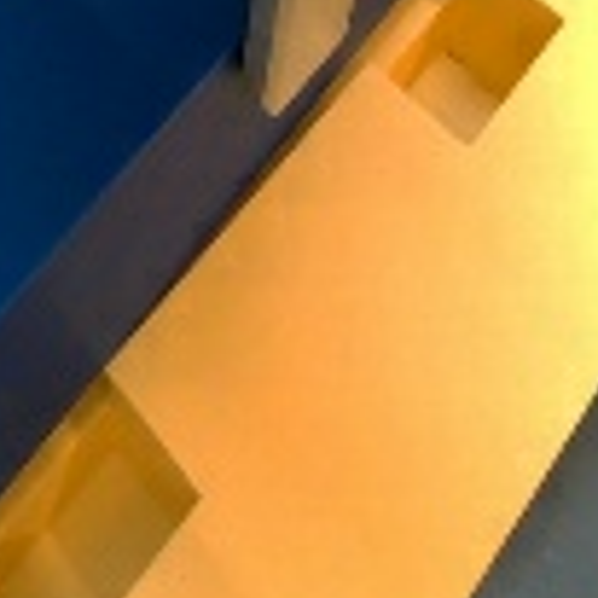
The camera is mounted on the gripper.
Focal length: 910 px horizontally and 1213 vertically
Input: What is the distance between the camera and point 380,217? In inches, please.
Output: I'd estimate 6.6 in.
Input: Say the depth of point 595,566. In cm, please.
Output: 20.5 cm.
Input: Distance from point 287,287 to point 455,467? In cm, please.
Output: About 3.4 cm.
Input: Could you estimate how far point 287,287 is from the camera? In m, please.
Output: Looks like 0.160 m.
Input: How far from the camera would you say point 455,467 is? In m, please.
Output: Roughly 0.151 m from the viewpoint.
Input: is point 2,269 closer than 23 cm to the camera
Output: Yes.
